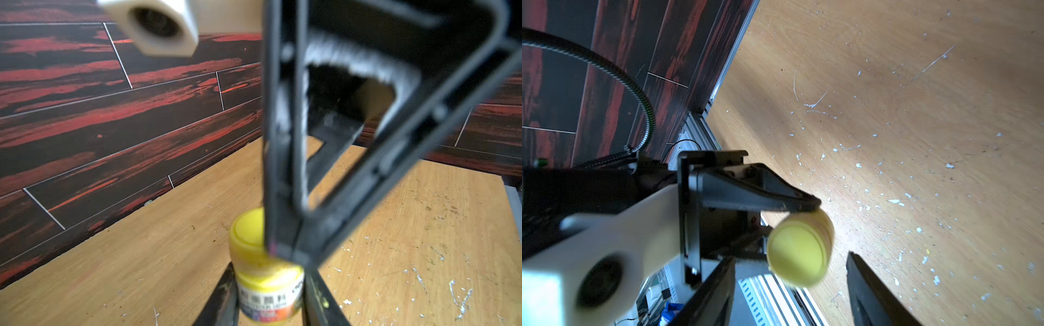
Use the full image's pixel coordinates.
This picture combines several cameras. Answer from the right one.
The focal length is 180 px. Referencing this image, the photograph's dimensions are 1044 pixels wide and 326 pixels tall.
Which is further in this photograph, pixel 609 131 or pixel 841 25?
pixel 609 131

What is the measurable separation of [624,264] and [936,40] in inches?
15.22

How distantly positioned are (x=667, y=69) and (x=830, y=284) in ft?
2.21

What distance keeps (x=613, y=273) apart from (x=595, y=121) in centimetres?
67.5

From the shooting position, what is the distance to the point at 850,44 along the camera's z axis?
0.33 metres

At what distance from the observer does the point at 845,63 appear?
330 mm

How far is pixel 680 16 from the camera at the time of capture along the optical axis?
0.49 metres

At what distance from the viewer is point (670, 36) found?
503 millimetres

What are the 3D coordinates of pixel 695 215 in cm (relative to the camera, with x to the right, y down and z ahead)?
(-6.3, 3.5, 12.7)

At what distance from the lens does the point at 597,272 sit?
0.07 meters

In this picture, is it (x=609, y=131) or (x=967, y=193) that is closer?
(x=967, y=193)

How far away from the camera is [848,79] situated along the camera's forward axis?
1.069 ft

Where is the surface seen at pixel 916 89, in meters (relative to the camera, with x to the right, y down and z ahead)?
(0.189, -0.097, 0.266)

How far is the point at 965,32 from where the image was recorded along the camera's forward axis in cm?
23.7

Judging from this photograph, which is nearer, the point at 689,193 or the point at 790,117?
the point at 689,193

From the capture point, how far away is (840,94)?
0.33 metres

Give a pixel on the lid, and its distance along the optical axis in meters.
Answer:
(797, 250), 0.093 meters

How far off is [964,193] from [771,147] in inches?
13.10
